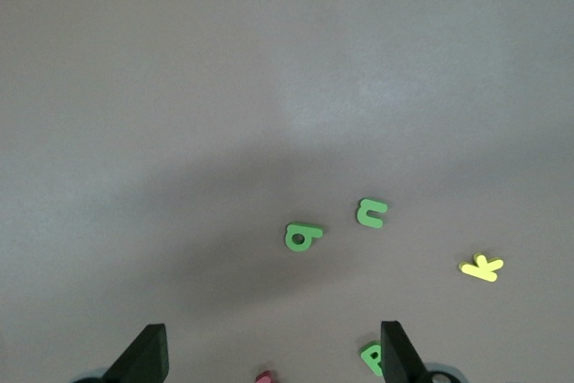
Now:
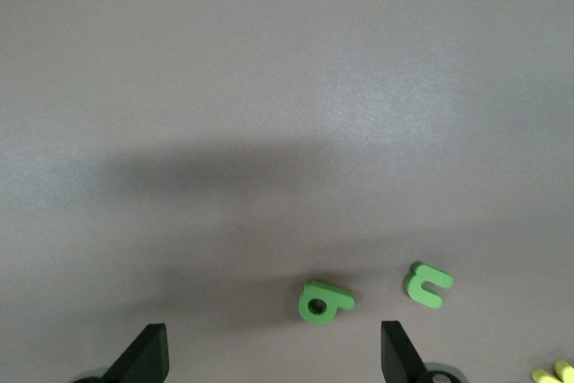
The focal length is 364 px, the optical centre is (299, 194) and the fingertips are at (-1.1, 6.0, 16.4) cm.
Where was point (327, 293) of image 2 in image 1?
[303, 228]
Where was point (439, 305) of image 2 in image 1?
[381, 225]
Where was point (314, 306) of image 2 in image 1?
[296, 239]
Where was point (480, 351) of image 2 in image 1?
[417, 255]
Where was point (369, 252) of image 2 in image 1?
[327, 197]
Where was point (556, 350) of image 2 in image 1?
[473, 246]
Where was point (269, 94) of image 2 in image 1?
[242, 101]
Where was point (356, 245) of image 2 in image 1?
[318, 193]
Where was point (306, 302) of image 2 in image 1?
[290, 237]
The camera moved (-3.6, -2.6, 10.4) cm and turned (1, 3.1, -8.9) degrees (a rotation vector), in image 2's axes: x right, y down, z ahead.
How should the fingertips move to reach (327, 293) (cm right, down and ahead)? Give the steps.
Match in image 1: (303, 228)
Lens distortion: small
With the camera's turn undone = (303, 228) rotated by (-1, -3.1, 8.9) degrees = (278, 233)
Disparity in y = 233 - 293 = -60 px
Pixels from centre = 233 - 194 = 39 px
Depth = (focal length × move down - pixels from centre × move ahead) / disparity = (364 × (-2.6) - 39 × 10.4) / (-60) = (-946.4 - 405.6) / (-60) = -1352 / (-60) = 22.5 cm
Right of the camera = (x - centre x) × depth / focal length = (327 - 299) × 22.5 / 364 = 1.7 cm
Down from the camera = (y - centre y) × depth / focal length = (293 - 194) × 22.5 / 364 = 6.1 cm
From the fingertips = (right, down, depth) - fingertips = (1.7, 6.1, 22.5) - (-1.1, 6.0, 16.4) = (2.8, 0.1, 6.1) cm
Between the fingers? no
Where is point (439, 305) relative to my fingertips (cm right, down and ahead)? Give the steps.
Match in image 1: (381, 225)
Lens distortion: small
With the camera's turn undone = (381, 225) rotated by (-1, -3.1, 8.9) degrees = (355, 242)
Disparity in x = 355 - 439 = -84 px
Pixels from centre = 355 - 299 = 56 px
Depth = (focal length × move right - pixels from centre × move ahead) / disparity = (364 × (-3.6) - 56 × 10.4) / (-84) = (-1310.4 - 582.4) / (-84) = -1892.8 / (-84) = 22.5 cm
Right of the camera = (x - centre x) × depth / focal length = (439 - 299) × 22.5 / 364 = 8.7 cm
Down from the camera = (y - centre y) × depth / focal length = (305 - 194) × 22.5 / 364 = 6.9 cm
From the fingertips = (right, down, depth) - fingertips = (8.7, 6.9, 22.5) - (-1.1, 6.0, 16.4) = (9.8, 0.9, 6.1) cm
Between the fingers? no
